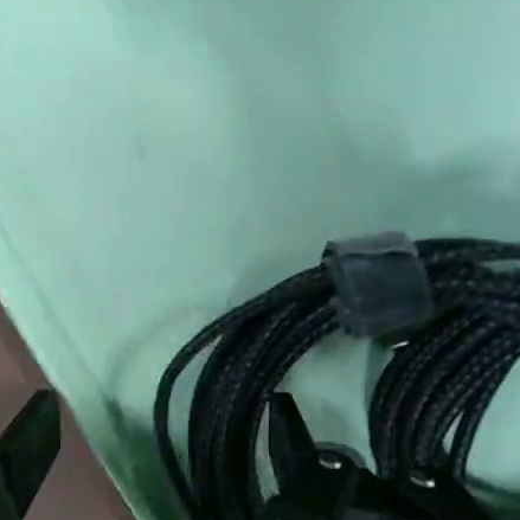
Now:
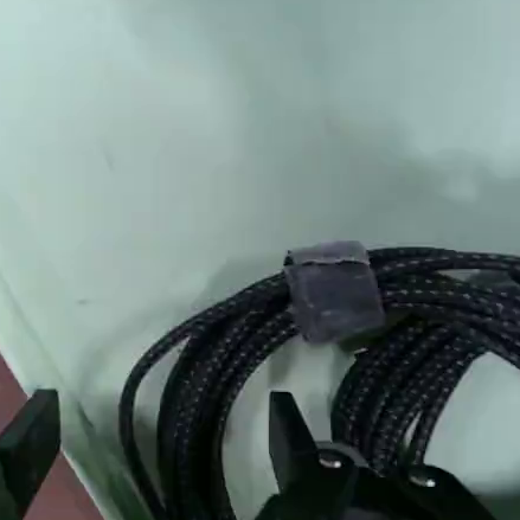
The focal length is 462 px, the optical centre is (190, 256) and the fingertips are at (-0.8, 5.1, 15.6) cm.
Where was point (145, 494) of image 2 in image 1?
[180, 492]
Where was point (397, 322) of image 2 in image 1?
[438, 316]
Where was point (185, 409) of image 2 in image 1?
[221, 406]
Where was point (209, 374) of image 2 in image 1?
[247, 369]
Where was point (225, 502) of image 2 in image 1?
[259, 501]
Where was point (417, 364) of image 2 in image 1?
[463, 358]
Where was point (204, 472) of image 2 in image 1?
[239, 469]
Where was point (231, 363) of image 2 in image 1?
[269, 357]
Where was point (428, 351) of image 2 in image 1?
[474, 345]
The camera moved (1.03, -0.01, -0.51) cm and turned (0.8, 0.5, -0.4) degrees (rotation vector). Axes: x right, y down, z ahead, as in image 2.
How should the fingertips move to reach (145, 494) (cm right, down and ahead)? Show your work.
In image 1: (180, 492)
Lens distortion: small
Without the rotation = (180, 492) rotated by (-0.8, -0.5, 0.4) degrees = (174, 500)
Disparity in x = 174 - 145 = 29 px
Pixels from centre = 174 - 190 = -16 px
Depth = (focal length · move right - pixels from centre · move ahead) / disparity = (462 · 1.03 - (-16) · (-0.51)) / 29 = (475.86 - 8.16) / 29 = 467.7 / 29 = 16.1 cm
Right of the camera = (x - centre x) · depth / focal length = (145 - 190) · 16.1 / 462 = -1.6 cm
Down from the camera = (y - centre y) · depth / focal length = (494 - 256) · 16.1 / 462 = 8.3 cm
Offset = (right, down, depth) - fingertips = (-1.6, 8.3, 16.1) - (-0.8, 5.1, 15.6) = (-0.8, 3.2, 0.5) cm
If I closed now, would that point be between the fingertips? no
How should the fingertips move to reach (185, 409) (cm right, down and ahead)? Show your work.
In image 1: (221, 406)
Lens distortion: small
Without the rotation = (221, 406) rotated by (-0.8, -0.5, 0.4) degrees = (216, 413)
Disparity in x = 216 - 185 = 31 px
Pixels from centre = 216 - 190 = 26 px
Depth = (focal length · move right - pixels from centre · move ahead) / disparity = (462 · 1.03 - 26 · (-0.51)) / 31 = (475.86 - (-13.26)) / 31 = 489.12 / 31 = 15.8 cm
Right of the camera = (x - centre x) · depth / focal length = (185 - 190) · 15.8 / 462 = -0.2 cm
Down from the camera = (y - centre y) · depth / focal length = (409 - 256) · 15.8 / 462 = 5.2 cm
Offset = (right, down, depth) - fingertips = (-0.2, 5.2, 15.8) - (-0.8, 5.1, 15.6) = (0.6, 0.1, 0.2) cm
If I closed now, would that point be between the fingertips? yes
